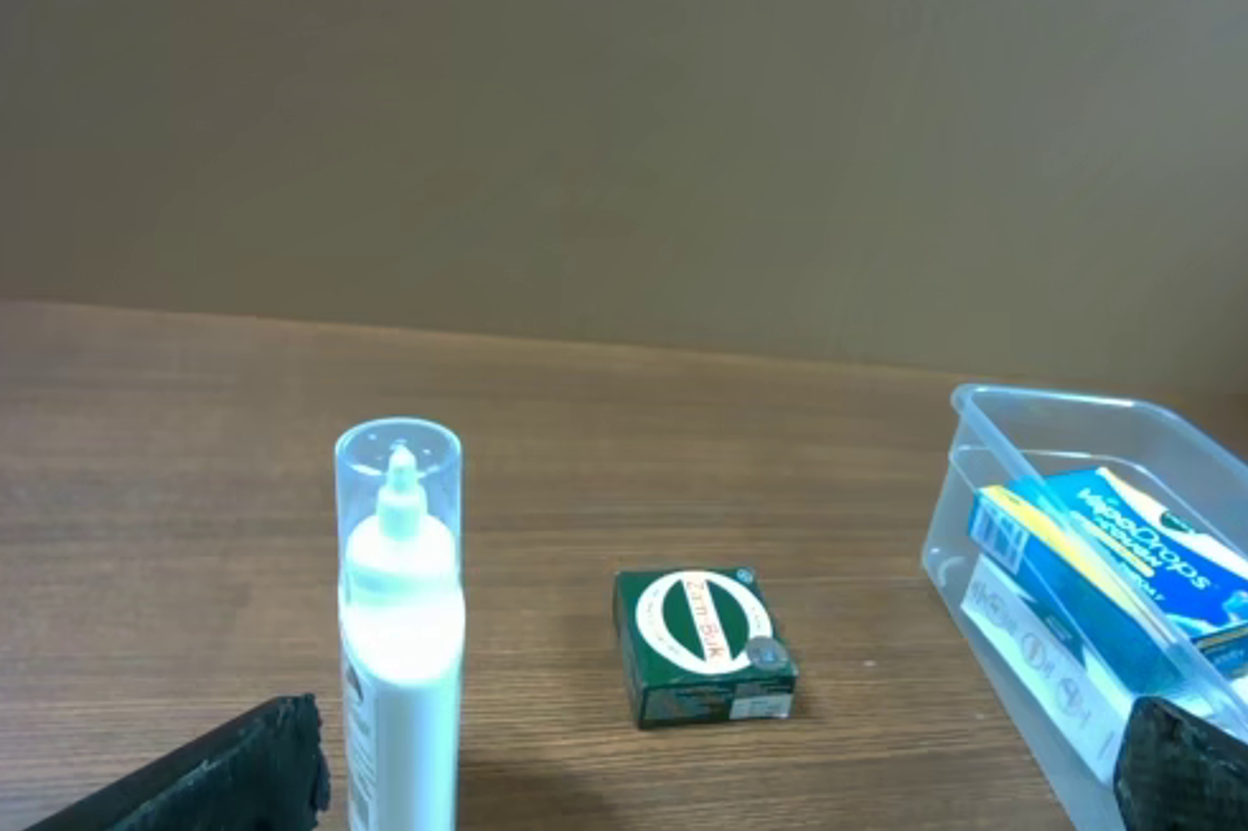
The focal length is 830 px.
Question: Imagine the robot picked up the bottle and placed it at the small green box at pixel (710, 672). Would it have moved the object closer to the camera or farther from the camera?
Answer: farther

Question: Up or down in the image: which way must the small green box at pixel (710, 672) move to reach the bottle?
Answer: up

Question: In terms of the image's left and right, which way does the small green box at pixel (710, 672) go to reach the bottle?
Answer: left

